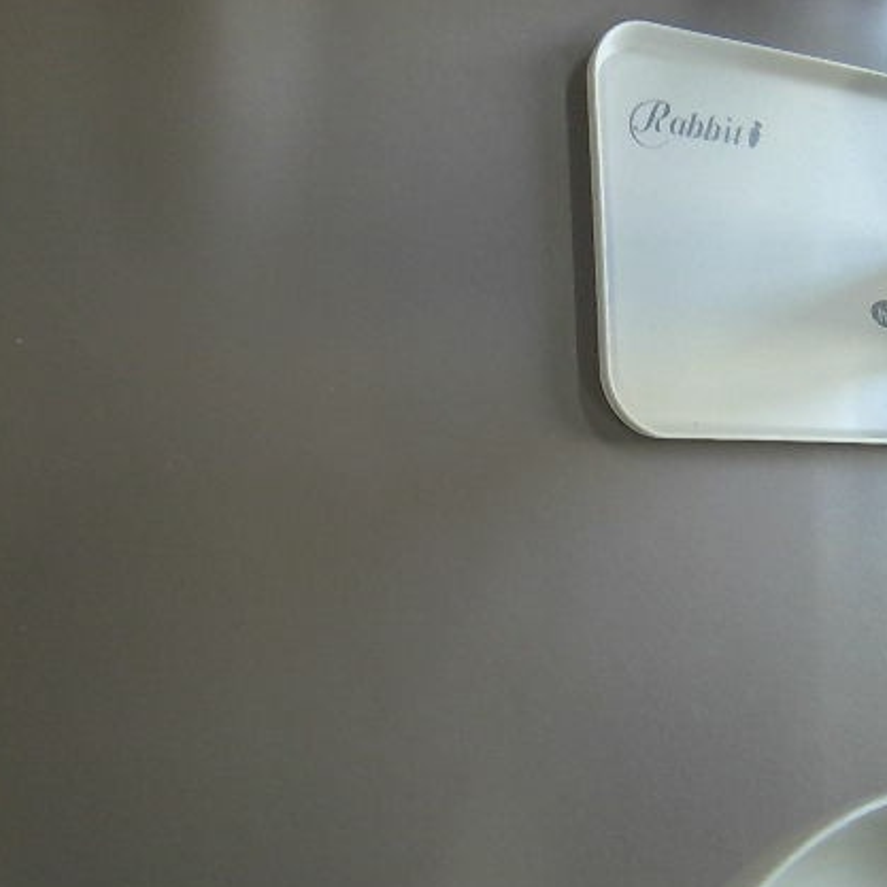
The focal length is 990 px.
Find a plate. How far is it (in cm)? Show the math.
Position in the image: (781, 192)
Edges: (807, 439), (818, 60)
Apparent size = √((818 - 807)² + (439 - 60)²) = 379 px
Physical size ≈ 22.2 cm
Depth = focal length × physical size / apparent size = 990 × 22.2 / 379 = 58.0 cm
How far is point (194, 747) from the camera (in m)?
0.404
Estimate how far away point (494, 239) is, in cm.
48.1
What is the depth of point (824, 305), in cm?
55.3
